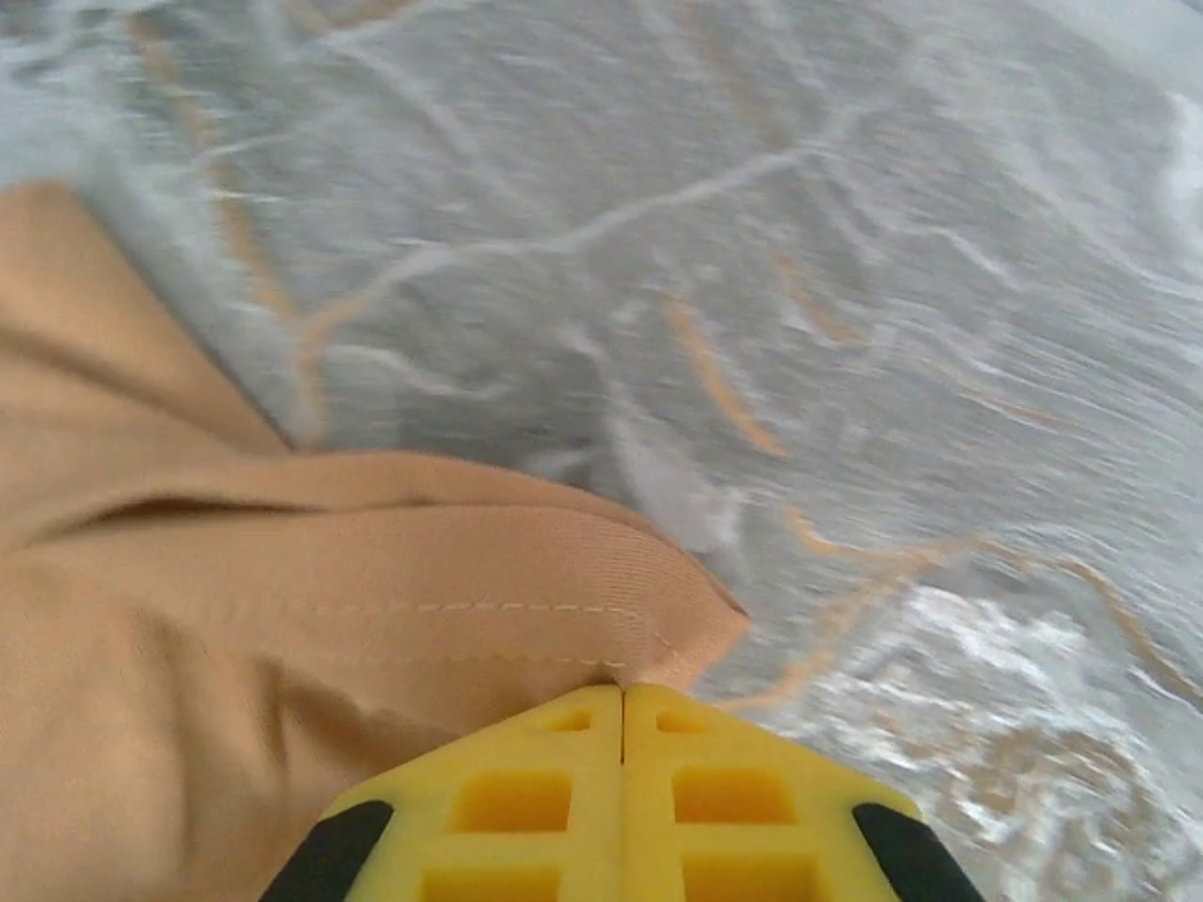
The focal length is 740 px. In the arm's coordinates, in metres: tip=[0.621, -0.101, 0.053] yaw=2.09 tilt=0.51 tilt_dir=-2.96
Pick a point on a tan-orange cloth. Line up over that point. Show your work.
Tan-orange cloth: at (245, 621)
Where the gripper would land: (593, 678)
Offset right in the image ~ -0.049 m
Offset up in the image ~ 0.012 m
Image right, in the arm's axes = (cos(yaw), sin(yaw)) = (cos(2.09), sin(2.09)) = (-0.496, 0.868)
Image up, in the arm's axes = (-sin(yaw), cos(yaw)) = (-0.868, -0.496)
Move = offset right * image right + offset up * image up = -0.049 * (-0.496, 0.868) + 0.012 * (-0.868, -0.496) = (0.014, -0.048) m
Goal = tip + move = (0.621, -0.101) + (0.014, -0.048) = (0.635, -0.149) m
Length of the move = sqrt(0.014**2 + (-0.048)**2) = 0.050 m
Already lined up (within 0.02 m)? 0.050 >= 0.02, so no
